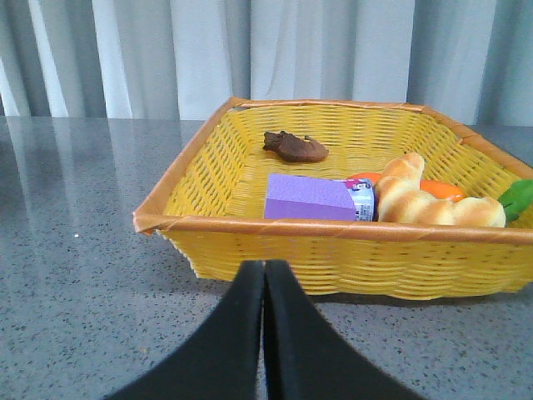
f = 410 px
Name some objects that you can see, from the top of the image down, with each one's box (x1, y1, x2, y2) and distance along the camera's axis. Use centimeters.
1. yellow basket: [134, 98, 533, 299]; 35.8 cm
2. dark brown object: [263, 131, 329, 162]; 50.5 cm
3. twisted bread: [376, 152, 506, 228]; 32.4 cm
4. orange carrot: [349, 172, 466, 202]; 34.8 cm
5. purple box: [264, 173, 356, 221]; 28.1 cm
6. green vegetable: [498, 179, 533, 222]; 30.9 cm

